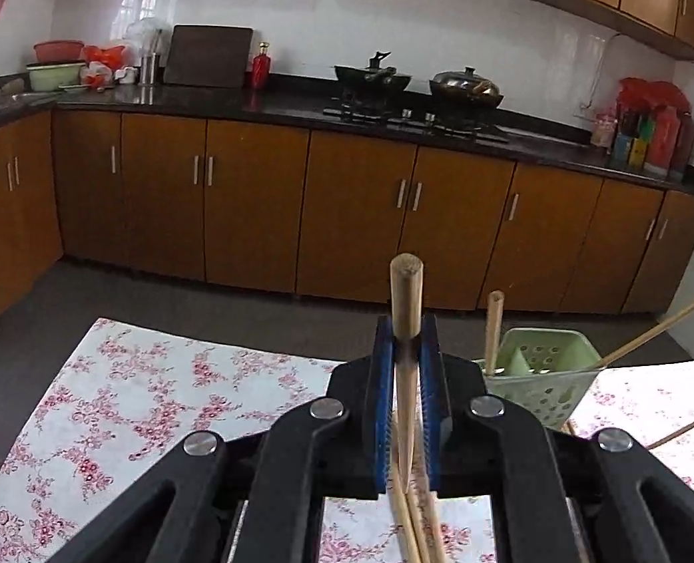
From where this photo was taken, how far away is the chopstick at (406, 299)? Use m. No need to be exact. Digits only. 0.11
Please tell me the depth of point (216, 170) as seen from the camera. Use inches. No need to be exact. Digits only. 55
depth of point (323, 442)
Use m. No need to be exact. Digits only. 0.08
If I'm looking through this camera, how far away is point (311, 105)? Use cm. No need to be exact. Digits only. 149
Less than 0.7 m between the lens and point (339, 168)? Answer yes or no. no
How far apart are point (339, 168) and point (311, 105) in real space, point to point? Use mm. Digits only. 327
